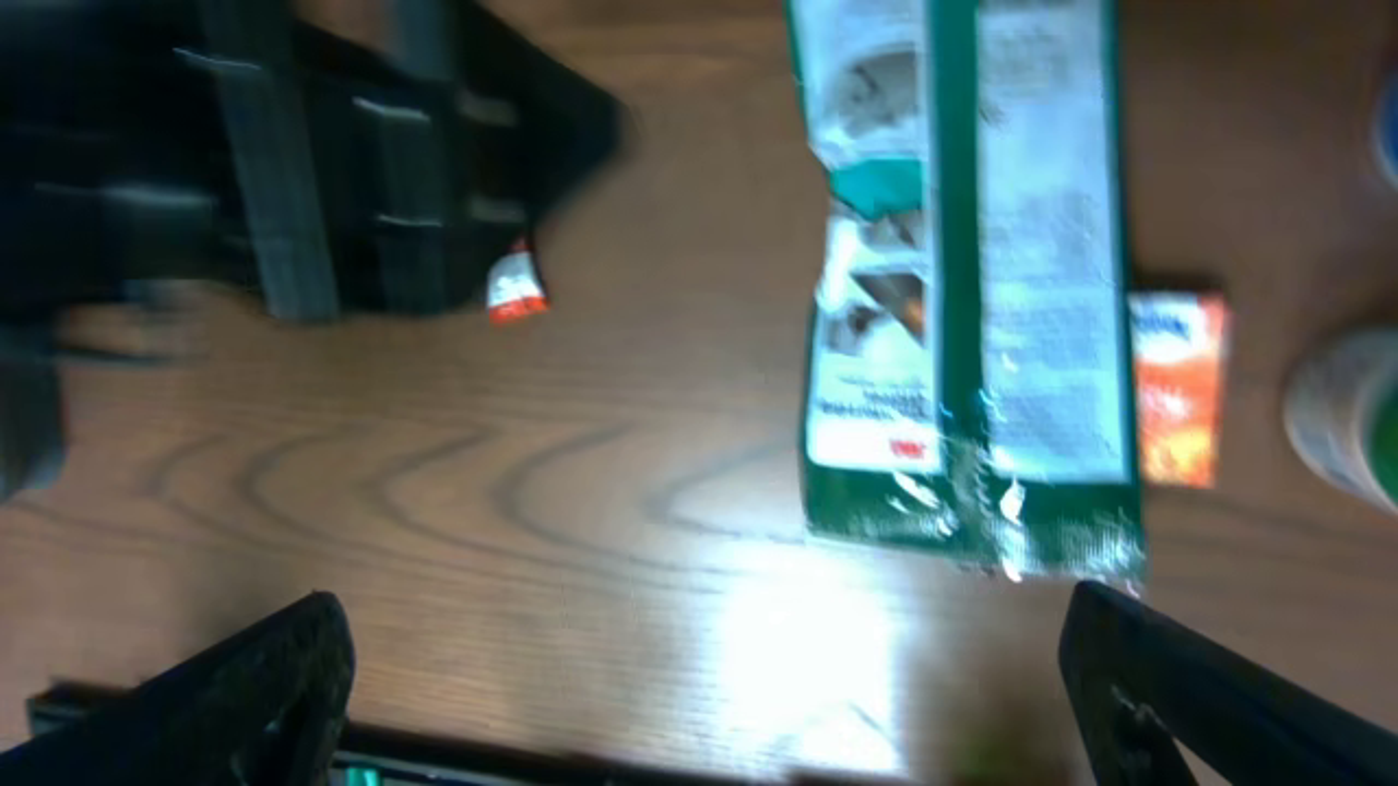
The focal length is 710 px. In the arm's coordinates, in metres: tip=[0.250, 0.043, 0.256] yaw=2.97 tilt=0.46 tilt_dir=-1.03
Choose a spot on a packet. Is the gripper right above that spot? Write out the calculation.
Packet: at (968, 433)
Where the gripper would land: (854, 426)
Gap right in the picture: about 0.048 m
Gap up in the picture: about -0.001 m
Picture right, in the arm's axes = (cos(yaw), sin(yaw)) = (cos(2.97), sin(2.97)) = (-0.985, 0.171)
Picture up, in the arm's axes = (-sin(yaw), cos(yaw)) = (-0.171, -0.985)
Move = gap right * picture right + gap up * picture up = 0.048 * (-0.985, 0.171) + (-0.001) * (-0.171, -0.985) = (-0.047, 0.009) m
New position = tip + move = (0.250, 0.043) + (-0.047, 0.009) = (0.203, 0.052) m
Length of the move = sqrt((-0.047)^2 + 0.009^2) = 0.048 m
Lined up (within 0.02 m)? 0.048 >= 0.02, so no
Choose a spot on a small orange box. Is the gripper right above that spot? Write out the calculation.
Small orange box: at (1176, 319)
Where the gripper would land: (854, 426)
Gap right in the picture: about 0.124 m
Gap up in the picture: about 0.047 m
Picture right, in the arm's axes = (cos(yaw), sin(yaw)) = (cos(2.97), sin(2.97)) = (-0.985, 0.171)
Picture up, in the arm's axes = (-sin(yaw), cos(yaw)) = (-0.171, -0.985)
Move = gap right * picture right + gap up * picture up = 0.124 * (-0.985, 0.171) + 0.047 * (-0.171, -0.985) = (-0.130, -0.025) m
New position = tip + move = (0.250, 0.043) + (-0.130, -0.025) = (0.120, 0.018) m
Length of the move = sqrt((-0.130)^2 + (-0.025)^2) = 0.132 m
Lined up (within 0.02 m)? 0.132 >= 0.02, so no
